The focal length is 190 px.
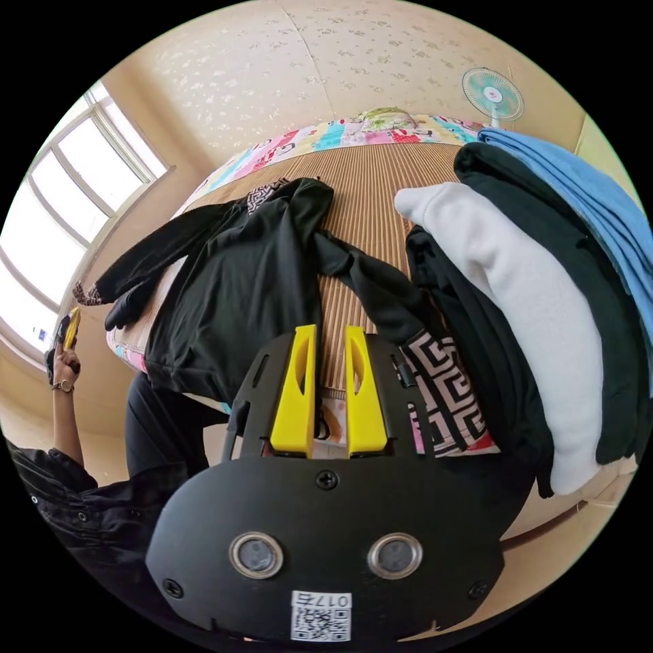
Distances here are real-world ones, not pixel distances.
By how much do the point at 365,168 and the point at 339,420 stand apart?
57.8 cm

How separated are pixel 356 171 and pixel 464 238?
448 millimetres

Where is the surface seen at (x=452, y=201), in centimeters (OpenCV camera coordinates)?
(11.8, -12.3, 12.7)

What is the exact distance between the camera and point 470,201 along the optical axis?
12.0cm

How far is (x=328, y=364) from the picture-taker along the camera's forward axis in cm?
22.3

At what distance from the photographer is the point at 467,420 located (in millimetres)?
136

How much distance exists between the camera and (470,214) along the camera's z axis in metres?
0.116

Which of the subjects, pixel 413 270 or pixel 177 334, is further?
pixel 177 334

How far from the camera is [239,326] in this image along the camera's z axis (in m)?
0.281

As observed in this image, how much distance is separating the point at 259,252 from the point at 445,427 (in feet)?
1.260

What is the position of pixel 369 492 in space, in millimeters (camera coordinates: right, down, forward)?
(12, 43, 41)

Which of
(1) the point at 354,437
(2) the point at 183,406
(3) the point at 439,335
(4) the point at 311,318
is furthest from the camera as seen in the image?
(2) the point at 183,406

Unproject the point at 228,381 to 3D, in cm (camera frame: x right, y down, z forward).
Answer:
(-13.9, 6.9, 24.9)

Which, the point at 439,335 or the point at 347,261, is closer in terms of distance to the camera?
the point at 439,335

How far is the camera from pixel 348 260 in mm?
251

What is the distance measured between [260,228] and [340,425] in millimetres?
377

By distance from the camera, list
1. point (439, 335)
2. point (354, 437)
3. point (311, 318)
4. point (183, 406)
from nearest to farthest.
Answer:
point (354, 437) → point (439, 335) → point (311, 318) → point (183, 406)

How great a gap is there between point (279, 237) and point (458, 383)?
0.336 meters

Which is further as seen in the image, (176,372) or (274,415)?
(176,372)

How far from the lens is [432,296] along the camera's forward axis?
0.201 meters

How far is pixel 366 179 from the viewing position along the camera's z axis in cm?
36.4

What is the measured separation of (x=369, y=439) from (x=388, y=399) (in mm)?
19

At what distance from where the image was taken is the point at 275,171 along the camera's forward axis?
1.788ft
